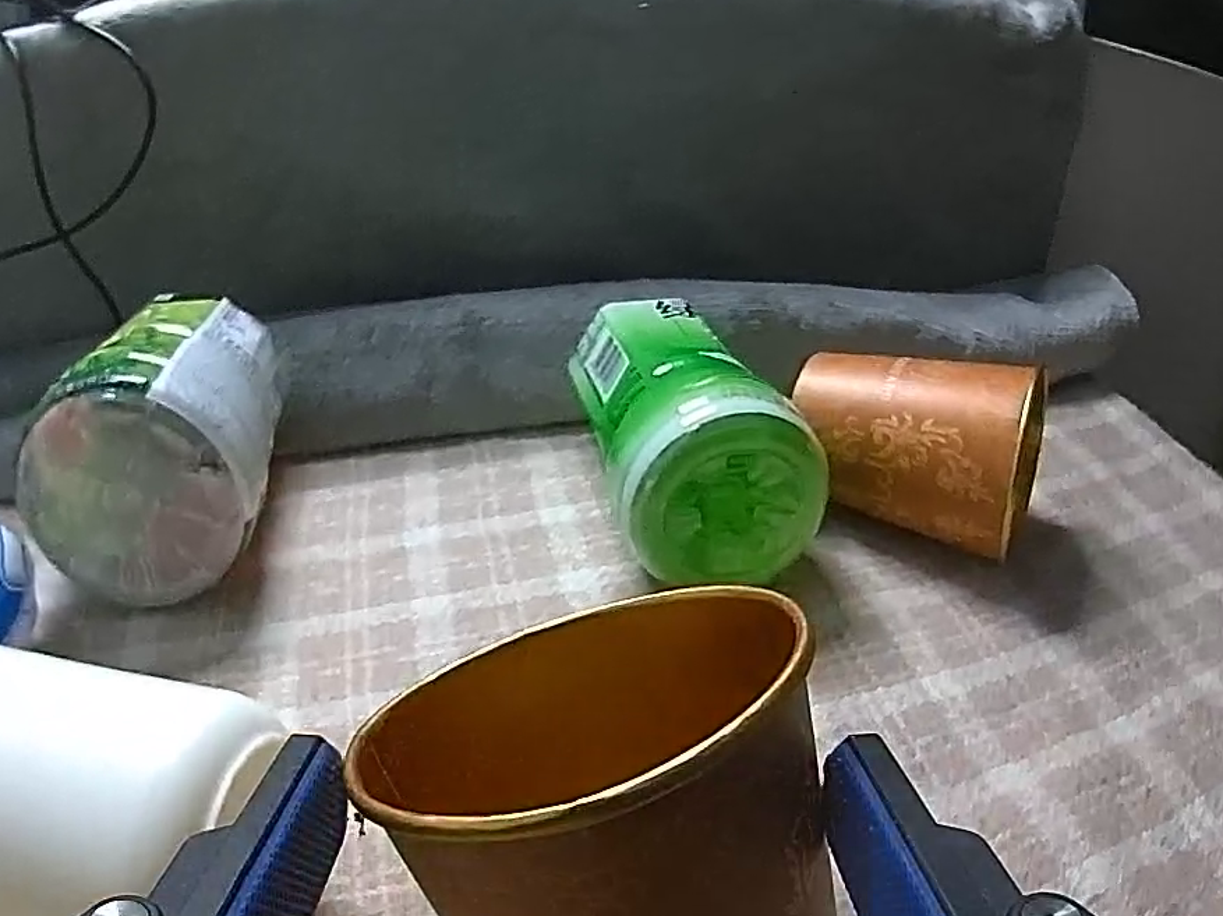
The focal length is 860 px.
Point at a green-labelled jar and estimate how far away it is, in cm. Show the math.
Location: (714, 469)
Edge pixels: (606, 469), (794, 408)
Span in pixels = √((794 - 606)² + (469 - 408)²) = 198 px
Actual span ≈ 5.8 cm
Distance from the camera = focal length × actual span / span in pixels = 860 × 5.8 / 198 = 25.2 cm
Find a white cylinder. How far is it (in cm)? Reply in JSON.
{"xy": [2, 789], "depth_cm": 12.2}
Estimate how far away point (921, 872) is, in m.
0.08
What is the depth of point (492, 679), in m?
0.14
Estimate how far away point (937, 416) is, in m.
0.26
